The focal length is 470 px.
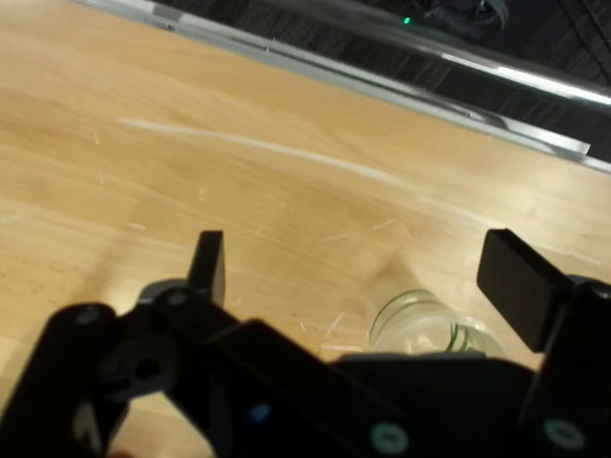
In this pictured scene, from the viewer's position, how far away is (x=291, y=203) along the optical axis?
39.0 cm

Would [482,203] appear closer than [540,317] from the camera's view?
No

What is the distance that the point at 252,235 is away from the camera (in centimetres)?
39.2

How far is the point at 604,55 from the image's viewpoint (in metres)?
1.282

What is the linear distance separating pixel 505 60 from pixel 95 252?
38.5 centimetres

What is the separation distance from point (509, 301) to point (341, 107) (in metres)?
0.261

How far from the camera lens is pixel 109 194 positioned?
15.06 inches

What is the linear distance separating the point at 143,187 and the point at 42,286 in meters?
0.126

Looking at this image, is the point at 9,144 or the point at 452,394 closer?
the point at 452,394

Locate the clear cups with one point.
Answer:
(429, 324)

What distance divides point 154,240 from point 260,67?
0.167 m

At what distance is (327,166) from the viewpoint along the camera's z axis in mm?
385

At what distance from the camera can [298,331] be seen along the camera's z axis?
1.327ft

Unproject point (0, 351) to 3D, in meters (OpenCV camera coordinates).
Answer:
(-0.273, 0.110, 0.403)

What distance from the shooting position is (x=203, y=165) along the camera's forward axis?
382 mm

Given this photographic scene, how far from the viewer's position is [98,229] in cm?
38.7

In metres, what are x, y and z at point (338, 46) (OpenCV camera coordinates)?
(0.028, -0.158, 0.408)

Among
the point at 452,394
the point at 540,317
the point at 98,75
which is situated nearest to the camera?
the point at 452,394
